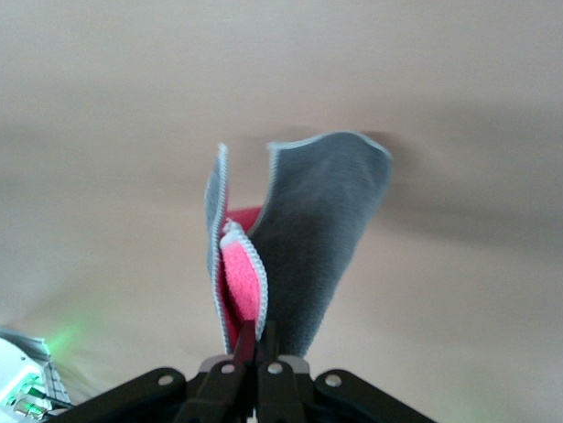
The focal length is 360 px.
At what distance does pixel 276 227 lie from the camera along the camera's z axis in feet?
0.724

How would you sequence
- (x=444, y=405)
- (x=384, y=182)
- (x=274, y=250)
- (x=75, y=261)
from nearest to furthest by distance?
1. (x=274, y=250)
2. (x=384, y=182)
3. (x=444, y=405)
4. (x=75, y=261)

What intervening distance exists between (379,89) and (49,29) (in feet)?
1.262

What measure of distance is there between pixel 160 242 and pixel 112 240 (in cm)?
8.6

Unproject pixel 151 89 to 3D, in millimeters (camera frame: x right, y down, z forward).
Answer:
(-152, -143, 414)

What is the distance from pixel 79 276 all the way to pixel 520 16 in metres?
0.683

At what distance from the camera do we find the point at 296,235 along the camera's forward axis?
0.721 feet

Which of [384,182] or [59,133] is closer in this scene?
[384,182]

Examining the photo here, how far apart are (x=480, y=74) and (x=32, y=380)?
0.957m

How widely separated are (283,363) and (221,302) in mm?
62

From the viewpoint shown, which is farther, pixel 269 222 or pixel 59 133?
pixel 59 133

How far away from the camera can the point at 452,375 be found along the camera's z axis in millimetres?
487

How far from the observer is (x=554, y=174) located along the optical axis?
34.2cm

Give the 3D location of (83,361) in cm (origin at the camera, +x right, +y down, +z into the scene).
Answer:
(-40.3, 30.5, 72.0)

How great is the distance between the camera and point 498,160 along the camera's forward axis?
0.349 metres

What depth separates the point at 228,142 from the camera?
418 millimetres

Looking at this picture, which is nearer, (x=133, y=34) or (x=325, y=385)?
(x=325, y=385)

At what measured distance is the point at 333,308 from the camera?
48.8 centimetres

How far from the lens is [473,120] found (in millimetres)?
340

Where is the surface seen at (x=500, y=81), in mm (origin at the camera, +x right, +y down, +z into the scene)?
(201, -120, 320)

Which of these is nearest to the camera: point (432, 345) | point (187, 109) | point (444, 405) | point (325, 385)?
point (325, 385)

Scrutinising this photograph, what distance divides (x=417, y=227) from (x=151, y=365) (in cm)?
54.8

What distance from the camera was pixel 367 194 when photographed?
1.165 ft
